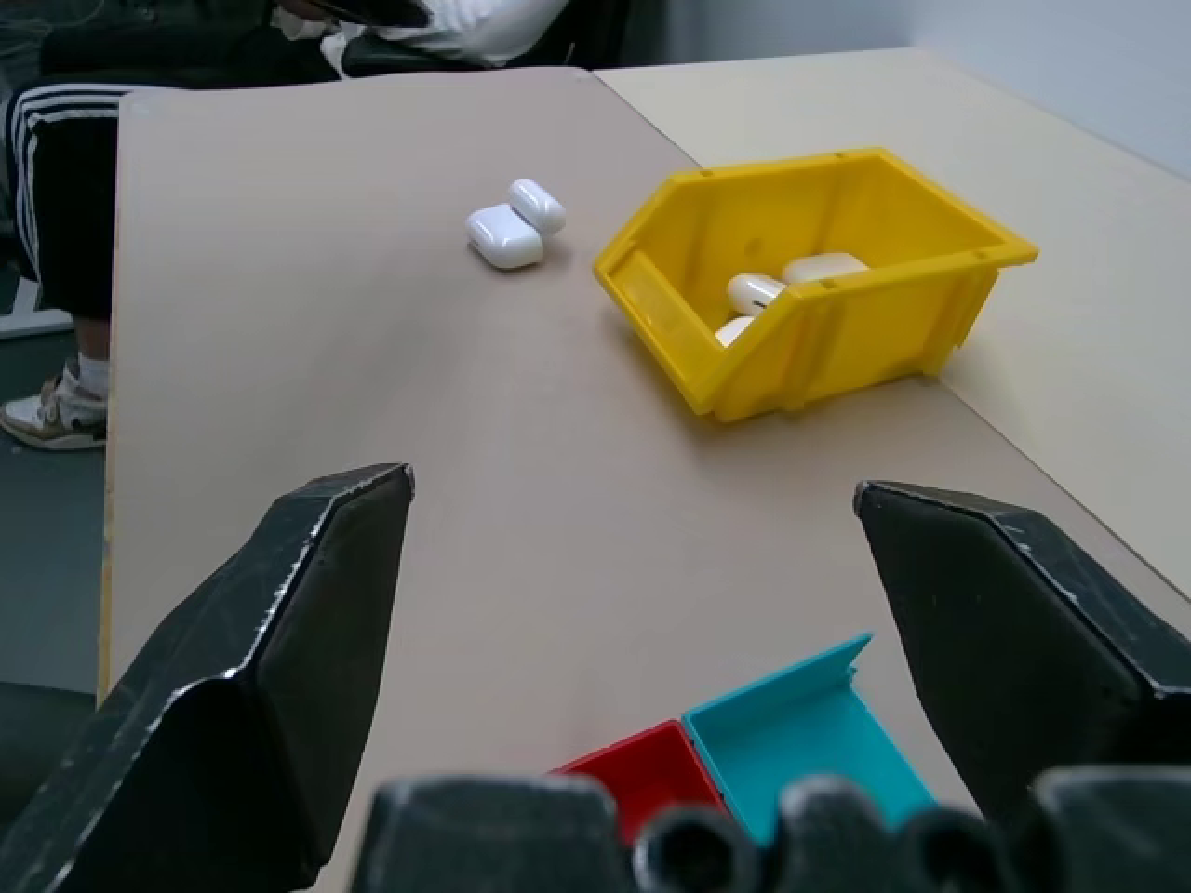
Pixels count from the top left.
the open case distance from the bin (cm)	20
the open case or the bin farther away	open case
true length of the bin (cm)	19
